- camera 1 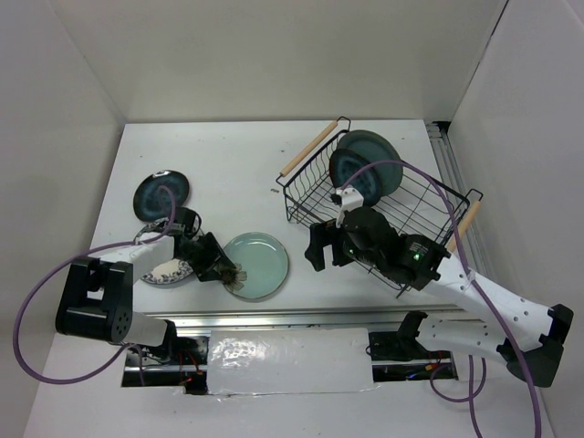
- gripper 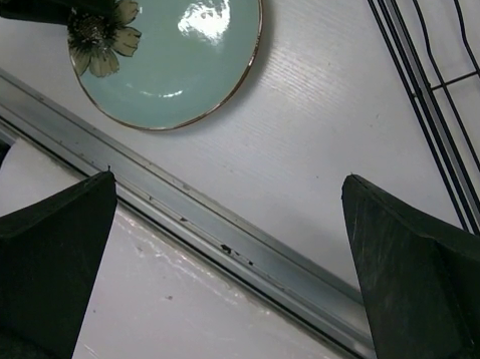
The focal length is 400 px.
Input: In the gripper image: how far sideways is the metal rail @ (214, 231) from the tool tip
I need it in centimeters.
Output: Close to 2.1 cm left.
